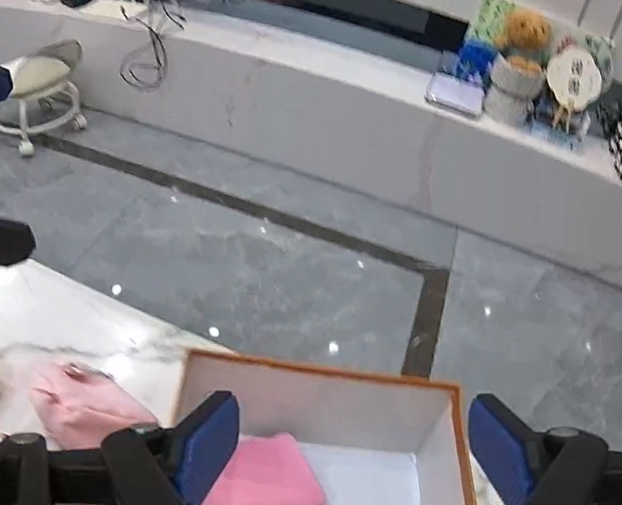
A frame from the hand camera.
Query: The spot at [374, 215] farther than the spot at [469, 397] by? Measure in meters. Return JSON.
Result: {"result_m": 0.413}
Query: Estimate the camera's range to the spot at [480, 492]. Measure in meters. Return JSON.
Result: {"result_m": 0.468}
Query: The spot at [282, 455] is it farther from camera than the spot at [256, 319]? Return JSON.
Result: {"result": false}
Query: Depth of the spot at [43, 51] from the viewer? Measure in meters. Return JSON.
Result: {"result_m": 1.331}
